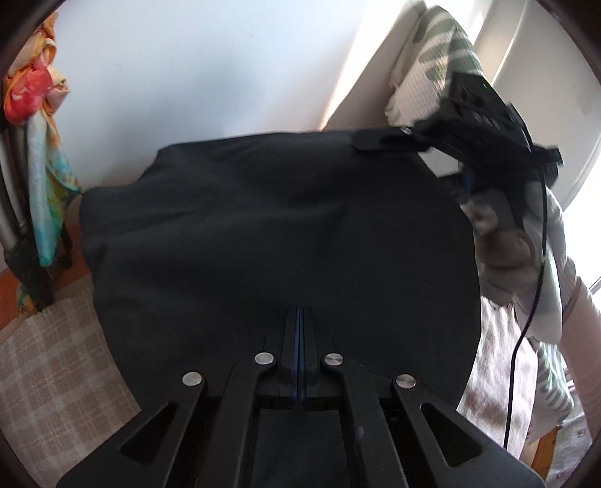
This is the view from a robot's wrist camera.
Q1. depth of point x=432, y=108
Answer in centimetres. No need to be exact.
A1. 29 cm

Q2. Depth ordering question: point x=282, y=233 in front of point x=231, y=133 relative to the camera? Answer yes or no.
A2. yes

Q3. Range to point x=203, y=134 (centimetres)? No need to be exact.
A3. 22 cm

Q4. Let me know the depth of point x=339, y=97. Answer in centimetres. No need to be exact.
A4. 32 cm

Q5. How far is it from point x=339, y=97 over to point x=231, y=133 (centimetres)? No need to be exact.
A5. 20 cm

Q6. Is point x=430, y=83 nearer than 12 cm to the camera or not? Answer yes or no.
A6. no

